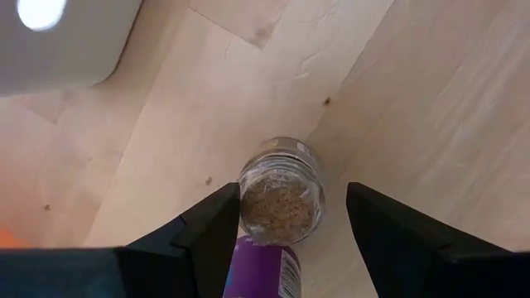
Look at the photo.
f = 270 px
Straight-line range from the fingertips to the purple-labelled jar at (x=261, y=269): 4 cm.
